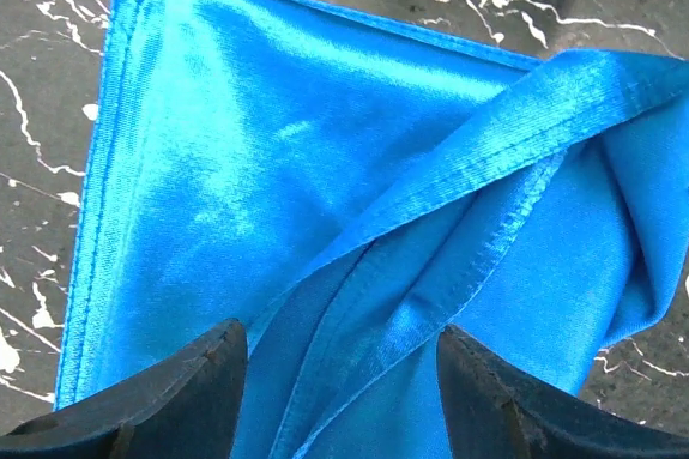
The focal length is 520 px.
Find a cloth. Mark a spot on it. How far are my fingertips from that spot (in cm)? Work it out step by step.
Where the fingertips would meet: pixel (339, 331), depth ≈ 14.9 cm
Cloth: pixel (369, 180), depth ≈ 15.6 cm
Ahead = object depth - fingertip depth = 15.6 - 14.9 = 0.7 cm
Right of the fingertips ≈ 0.9 cm
Down from the fingertips ≈ -4.5 cm
Straight-line distance = sqrt(ahead^2 + right^2 + down^2) = sqrt(0.7^2 + 0.9^2 + (-4.5)^2) = 4.6 cm
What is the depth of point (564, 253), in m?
0.161
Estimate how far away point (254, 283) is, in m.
0.159
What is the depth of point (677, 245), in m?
0.148
